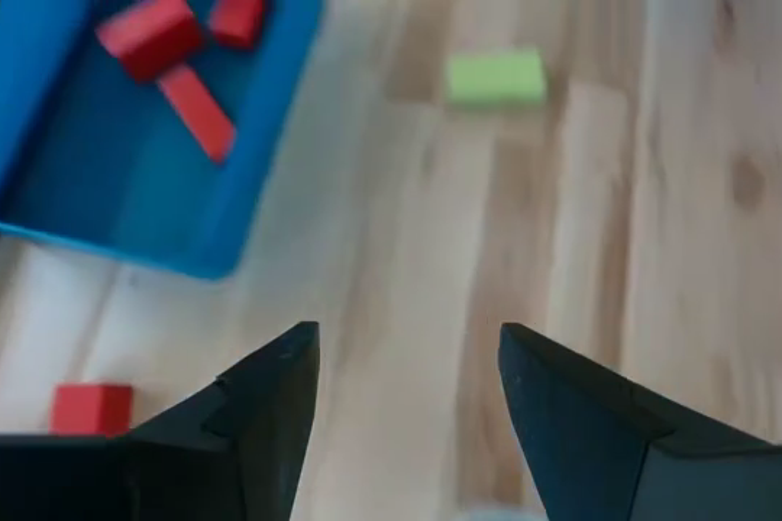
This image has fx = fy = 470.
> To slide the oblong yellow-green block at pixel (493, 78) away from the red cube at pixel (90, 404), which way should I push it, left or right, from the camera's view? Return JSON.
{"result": "right"}
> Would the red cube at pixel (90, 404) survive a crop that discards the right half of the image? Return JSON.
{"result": "yes"}
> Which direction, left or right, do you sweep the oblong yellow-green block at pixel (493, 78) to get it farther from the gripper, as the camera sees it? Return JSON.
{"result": "right"}
